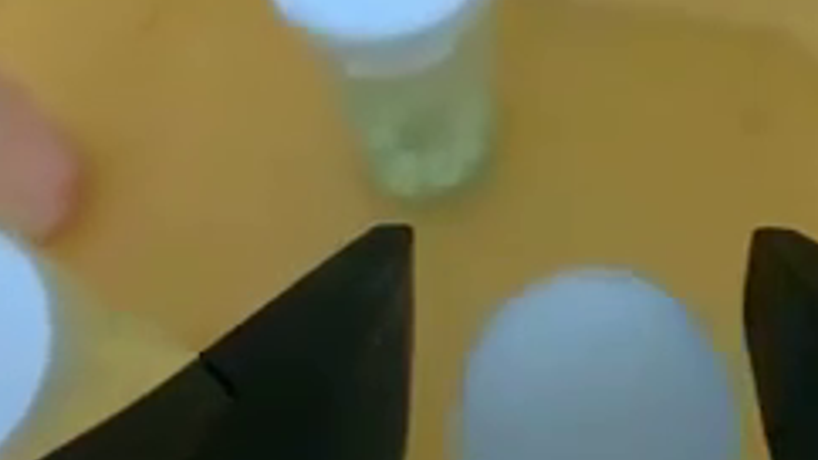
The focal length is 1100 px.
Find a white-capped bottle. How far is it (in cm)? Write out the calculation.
Location: (593, 421)
Endpoints: (454, 424), (738, 424)
Apparent size = 738 - 454 = 284 px
Actual size ≈ 2.4 cm
Depth = focal length * actual size / apparent size = 1100 * 2.4 / 284 = 9.3 cm
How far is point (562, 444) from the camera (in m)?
0.09
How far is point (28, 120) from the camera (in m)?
0.16
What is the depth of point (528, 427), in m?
0.09
